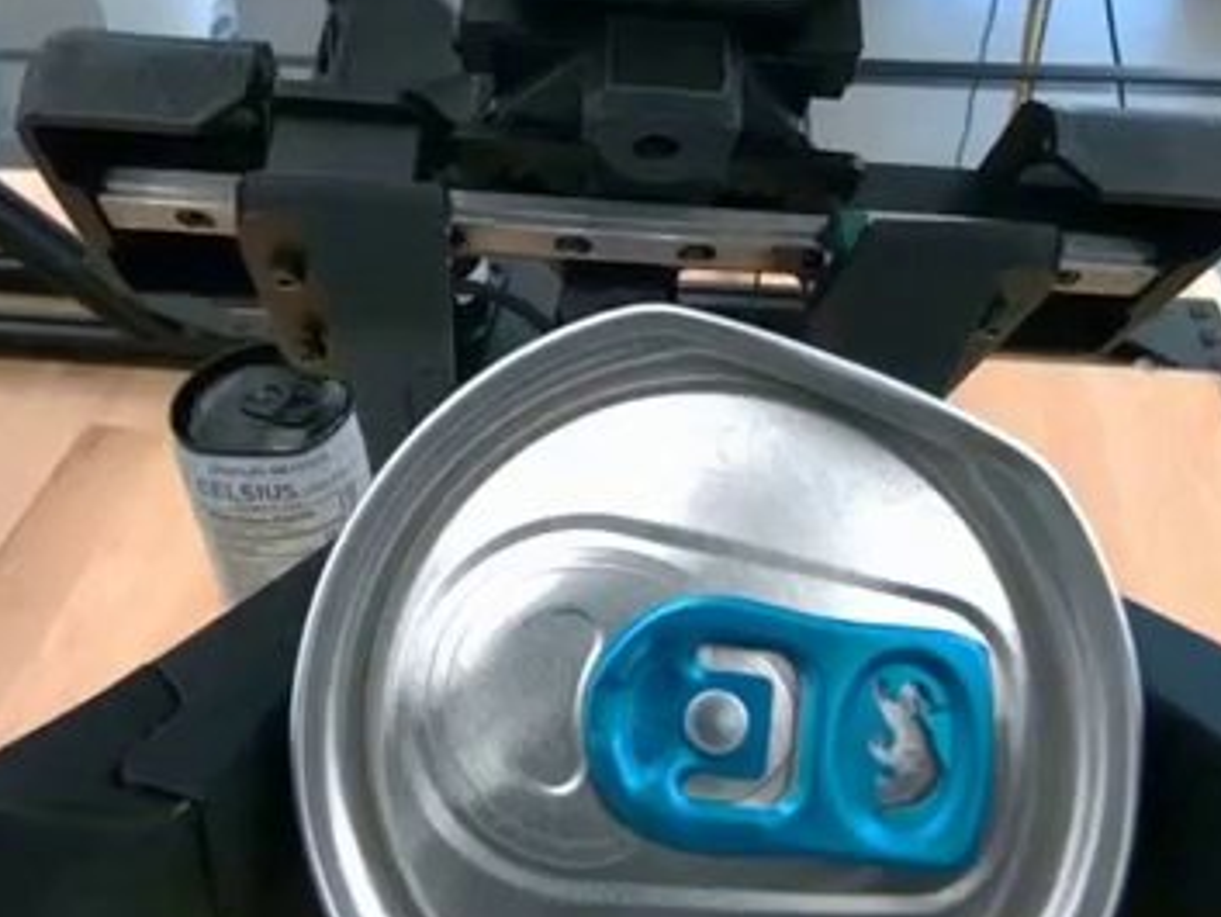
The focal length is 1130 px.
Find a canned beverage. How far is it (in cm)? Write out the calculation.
Pixel: (721, 676)
Edge pixels: (302, 648), (1129, 648)
Size in the image = 1129 − 302 = 827 px
Real size ≈ 5.2 cm
Depth = focal length × real size ÷ size in the image = 1130 × 5.2 ÷ 827 = 7.1 cm
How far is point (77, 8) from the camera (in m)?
2.98
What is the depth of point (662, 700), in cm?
7.0
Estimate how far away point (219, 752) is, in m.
0.06
